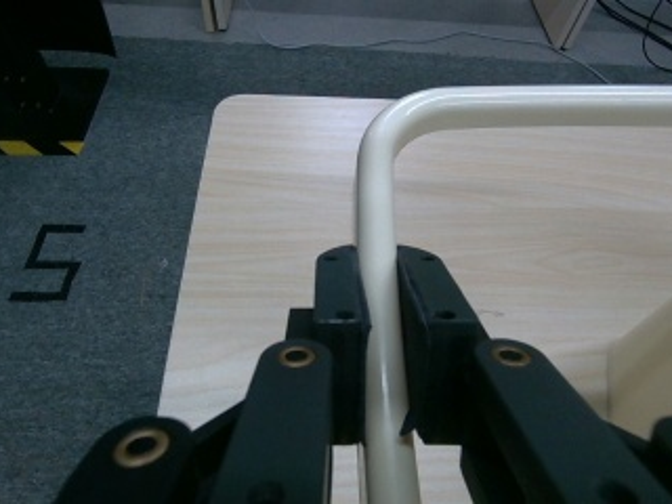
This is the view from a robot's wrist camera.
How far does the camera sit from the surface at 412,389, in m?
0.079
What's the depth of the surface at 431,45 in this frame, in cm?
154.4
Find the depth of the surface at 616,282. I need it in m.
0.308
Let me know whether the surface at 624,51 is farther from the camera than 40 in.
Yes
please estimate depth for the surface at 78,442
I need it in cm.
80.8
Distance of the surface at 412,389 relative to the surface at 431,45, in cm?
166.6
